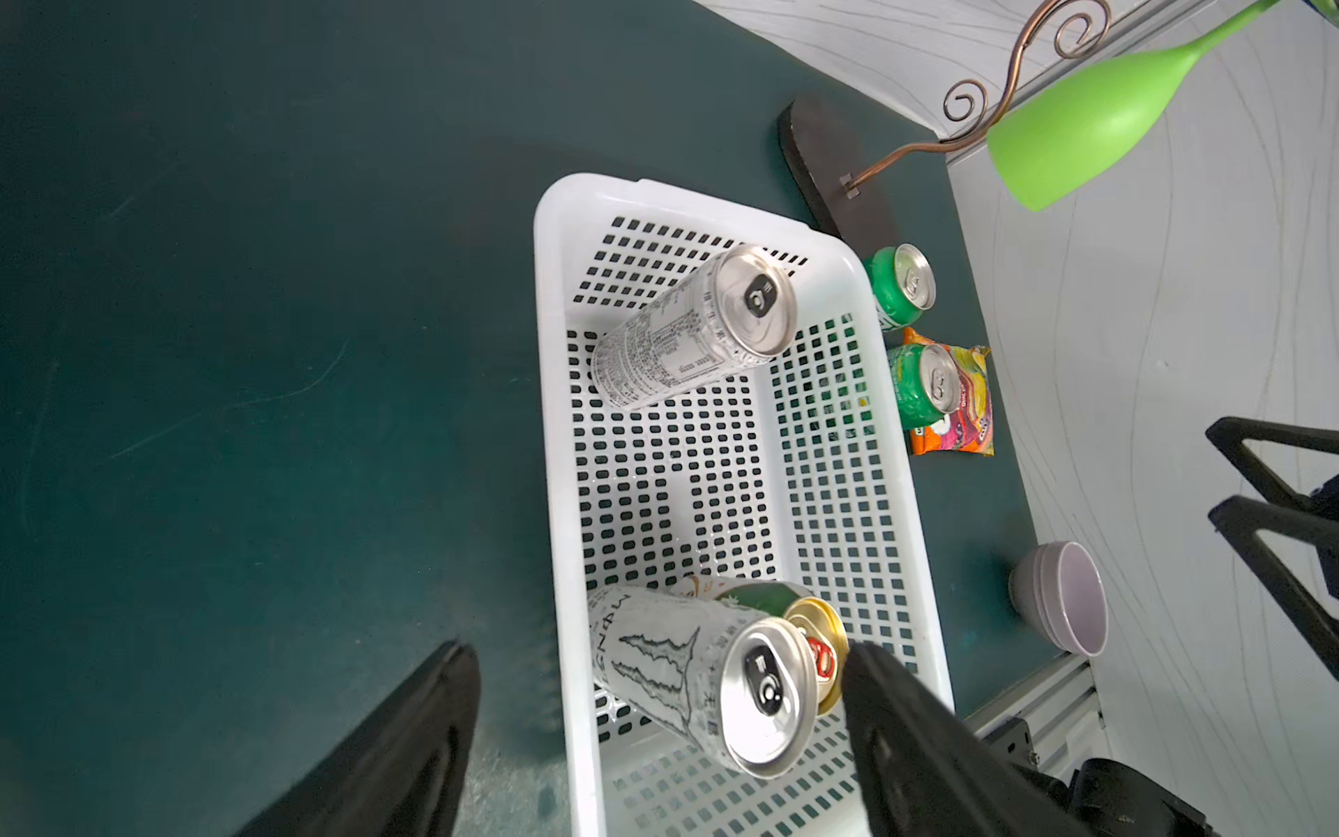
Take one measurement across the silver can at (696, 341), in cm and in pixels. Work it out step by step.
True size ≈ 4.8 cm
Edges: (673, 289), (713, 378)
Size in pixels = sqrt((713 - 673)^2 + (378 - 289)^2) = 98 px
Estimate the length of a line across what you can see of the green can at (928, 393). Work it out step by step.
True size ≈ 5.7 cm
Edges: (919, 345), (934, 422)
Size in pixels = sqrt((934 - 919)^2 + (422 - 345)^2) = 78 px
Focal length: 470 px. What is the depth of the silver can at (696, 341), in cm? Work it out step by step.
Depth = focal length * true size / size in pixels = 470 * 4.8 / 98 = 23.0 cm
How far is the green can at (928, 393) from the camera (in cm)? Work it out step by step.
Depth = focal length * true size / size in pixels = 470 * 5.7 / 78 = 34.3 cm
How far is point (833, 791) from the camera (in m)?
0.29
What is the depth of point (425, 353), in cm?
28.0
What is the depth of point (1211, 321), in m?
0.54
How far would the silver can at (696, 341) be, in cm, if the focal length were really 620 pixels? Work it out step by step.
Depth = focal length * true size / size in pixels = 620 * 4.8 / 98 = 30.4 cm
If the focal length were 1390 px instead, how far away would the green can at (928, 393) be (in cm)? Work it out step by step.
Depth = focal length * true size / size in pixels = 1390 * 5.7 / 78 = 101.6 cm
